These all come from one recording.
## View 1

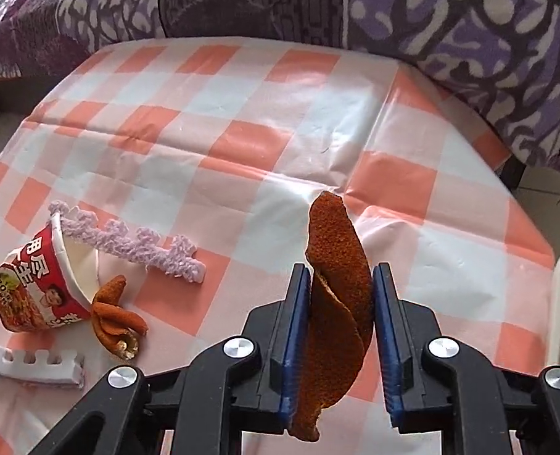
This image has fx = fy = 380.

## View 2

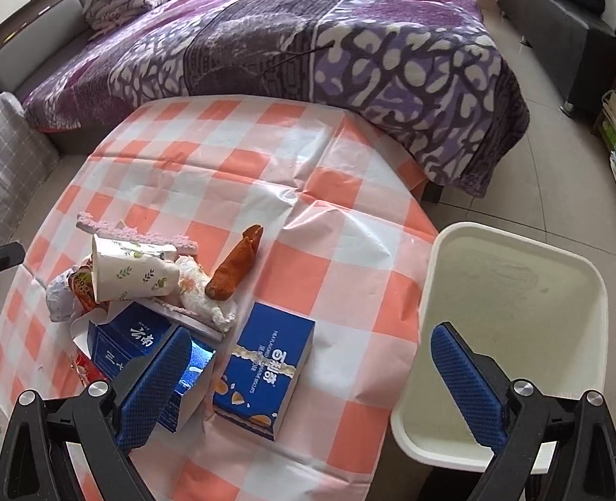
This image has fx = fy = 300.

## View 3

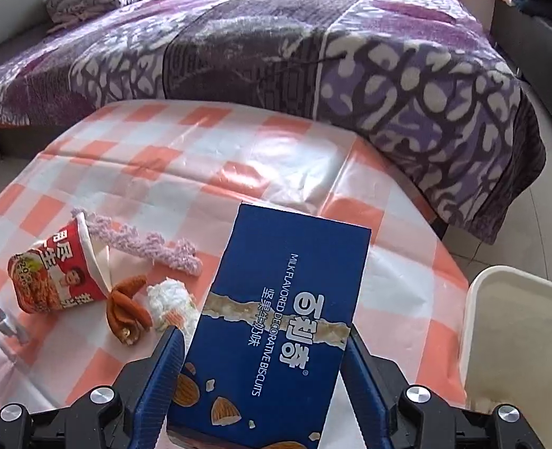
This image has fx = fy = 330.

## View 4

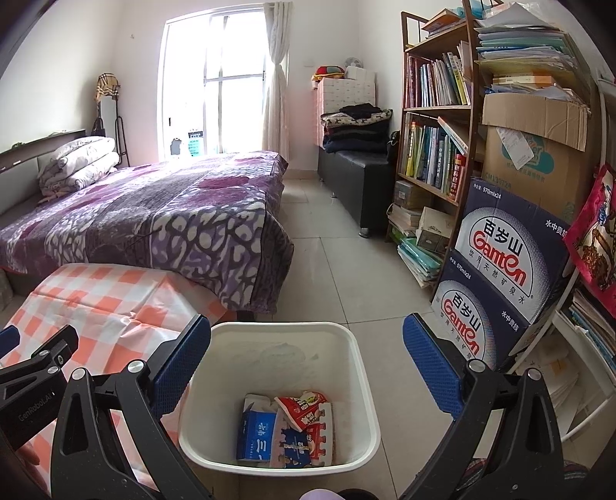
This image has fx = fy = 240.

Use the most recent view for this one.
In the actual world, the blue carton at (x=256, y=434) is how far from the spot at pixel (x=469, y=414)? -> 435 millimeters.
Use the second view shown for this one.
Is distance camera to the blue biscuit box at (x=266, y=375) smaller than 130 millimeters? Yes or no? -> No.
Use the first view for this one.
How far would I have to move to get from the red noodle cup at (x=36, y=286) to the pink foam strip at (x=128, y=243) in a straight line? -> 78 millimeters.
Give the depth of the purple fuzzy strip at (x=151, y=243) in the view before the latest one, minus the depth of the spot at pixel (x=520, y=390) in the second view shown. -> 203 millimeters.
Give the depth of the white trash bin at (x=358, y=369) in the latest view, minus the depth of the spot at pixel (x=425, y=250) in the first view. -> 63 millimeters.
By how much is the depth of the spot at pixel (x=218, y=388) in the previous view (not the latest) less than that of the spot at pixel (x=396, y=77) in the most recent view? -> 1188 millimeters.
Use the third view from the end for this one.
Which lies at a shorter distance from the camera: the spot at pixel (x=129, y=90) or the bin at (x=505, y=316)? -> The bin at (x=505, y=316).
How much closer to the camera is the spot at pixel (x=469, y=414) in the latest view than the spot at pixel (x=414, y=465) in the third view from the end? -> 319 millimeters.
